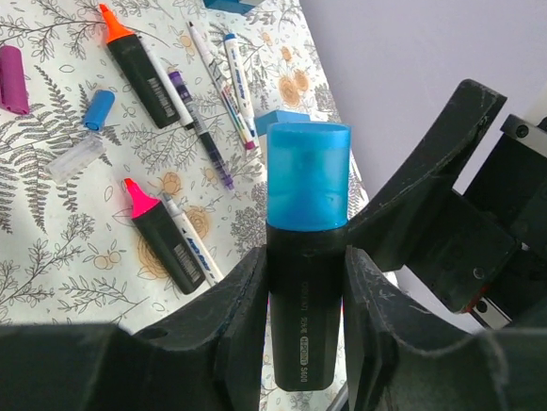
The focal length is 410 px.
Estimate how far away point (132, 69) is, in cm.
31.4
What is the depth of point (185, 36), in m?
0.385
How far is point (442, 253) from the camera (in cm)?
20.5
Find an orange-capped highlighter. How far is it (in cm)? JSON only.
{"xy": [124, 44], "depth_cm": 30.9}
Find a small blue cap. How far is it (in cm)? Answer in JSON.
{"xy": [102, 103], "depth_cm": 29.1}
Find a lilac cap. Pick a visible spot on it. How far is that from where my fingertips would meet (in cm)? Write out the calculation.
Where the fingertips would meet: pixel (310, 258), depth ≈ 14.9 cm
Lilac cap: pixel (8, 63), depth ≈ 24.6 cm
Ahead = object depth − fingertip depth = 24.6 − 14.9 = 9.7 cm
Right of the fingertips ≈ -18.8 cm
Down from the fingertips ≈ -10.7 cm
Total distance = √(ahead² + right² + down²) = √(9.7² + (-18.8)² + (-10.7)²) = 23.7 cm
